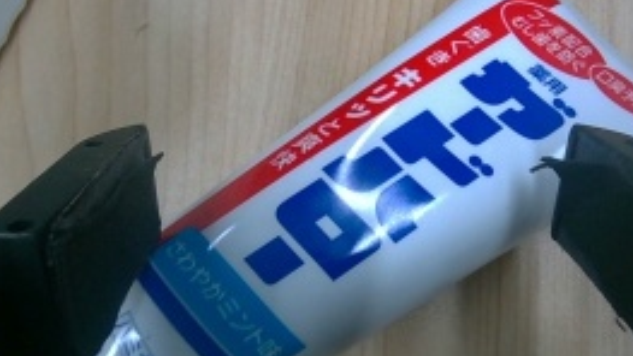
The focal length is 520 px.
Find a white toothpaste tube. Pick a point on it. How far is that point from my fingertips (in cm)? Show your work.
Where the fingertips would meet: pixel (345, 146), depth ~ 10.8 cm
White toothpaste tube: pixel (395, 193), depth ~ 10.2 cm
Forward = object depth - fingertip depth = 10.2 - 10.8 = -0.6 cm
Right of the fingertips ~ 1.0 cm
Down from the fingertips ~ 0.9 cm
Total distance = sqrt(forward**2 + right**2 + down**2) = sqrt((-0.6)**2 + 1.0**2 + 0.9**2) = 1.5 cm
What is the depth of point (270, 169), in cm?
10.4
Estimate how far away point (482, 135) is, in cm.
10.8
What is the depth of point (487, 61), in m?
0.11
